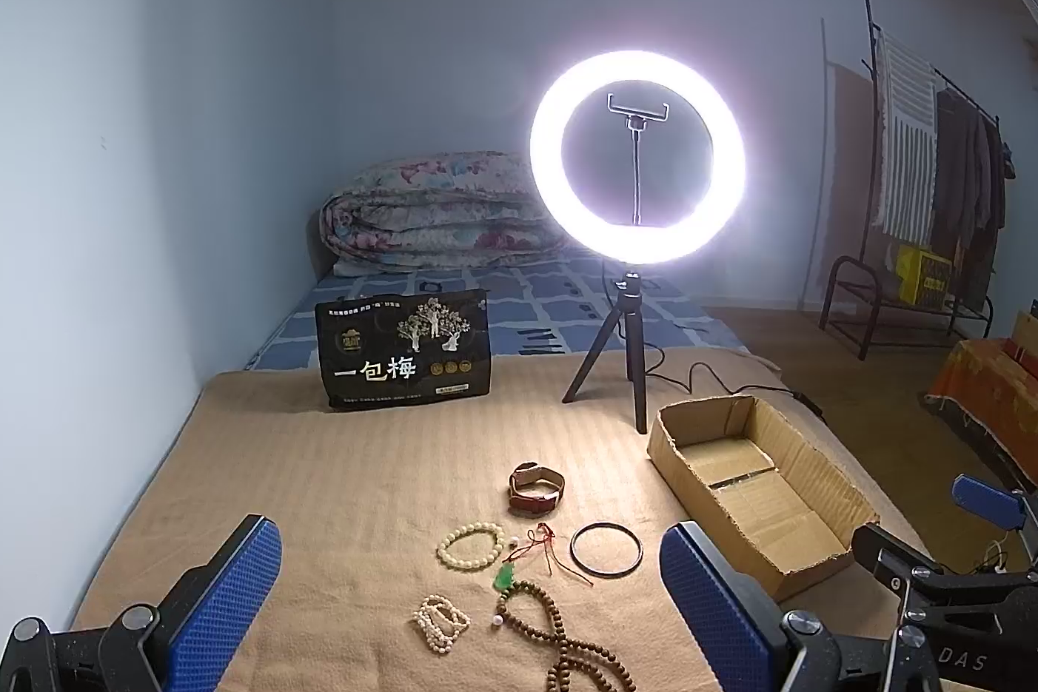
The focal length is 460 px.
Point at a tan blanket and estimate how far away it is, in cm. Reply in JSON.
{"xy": [332, 488], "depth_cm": 48.9}
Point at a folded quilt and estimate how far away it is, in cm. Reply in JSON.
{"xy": [436, 215], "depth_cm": 119.5}
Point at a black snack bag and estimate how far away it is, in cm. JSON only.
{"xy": [404, 348], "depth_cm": 61.1}
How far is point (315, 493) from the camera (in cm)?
48.2
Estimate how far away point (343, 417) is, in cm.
61.3
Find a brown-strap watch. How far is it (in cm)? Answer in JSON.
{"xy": [536, 488], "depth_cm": 48.4}
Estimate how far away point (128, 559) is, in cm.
37.3
